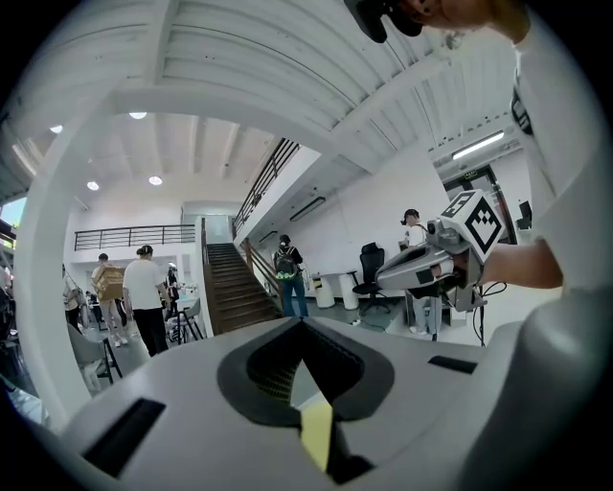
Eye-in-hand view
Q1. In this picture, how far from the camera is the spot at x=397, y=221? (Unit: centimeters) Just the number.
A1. 224

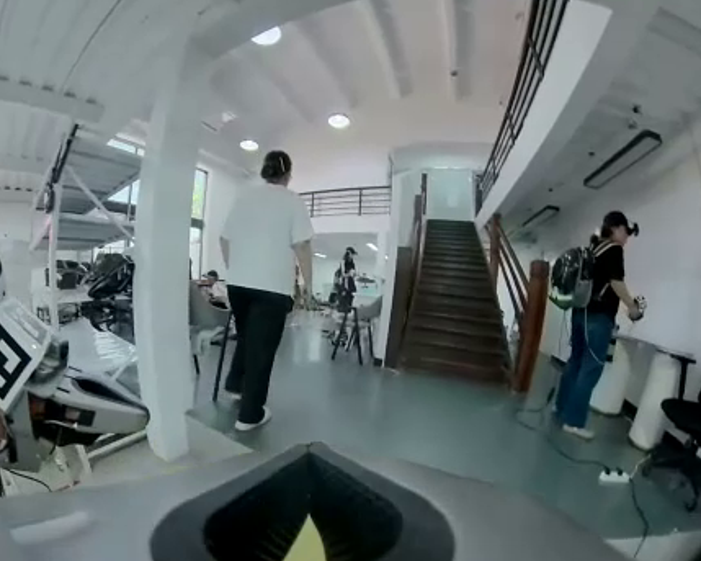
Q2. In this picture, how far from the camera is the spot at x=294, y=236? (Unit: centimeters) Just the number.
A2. 134

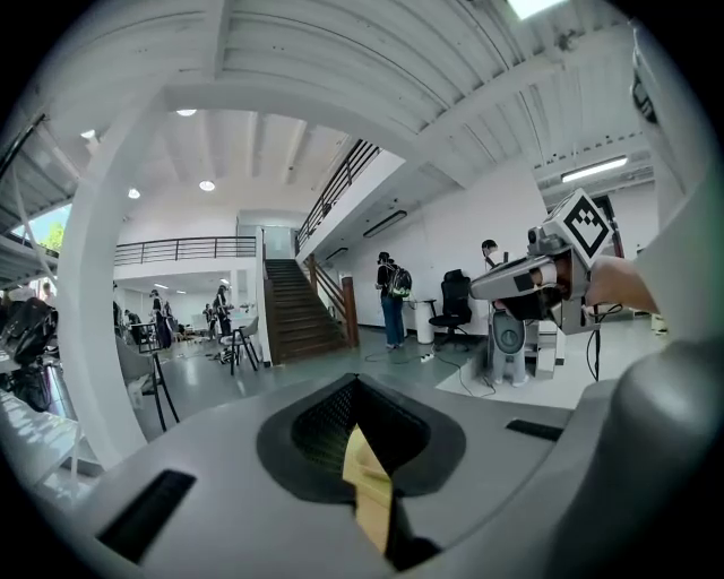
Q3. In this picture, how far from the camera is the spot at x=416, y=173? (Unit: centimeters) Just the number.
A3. 220

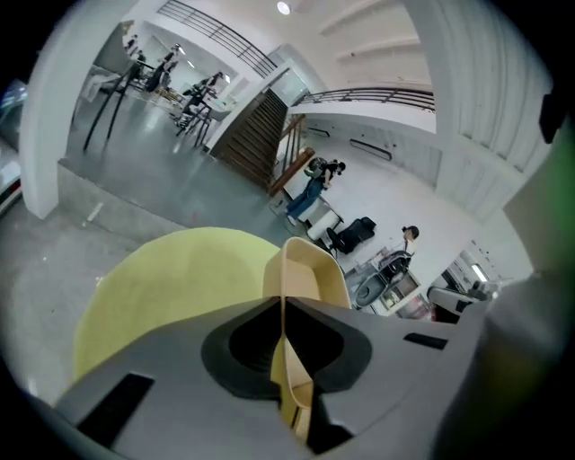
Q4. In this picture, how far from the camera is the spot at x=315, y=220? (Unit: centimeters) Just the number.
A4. 331

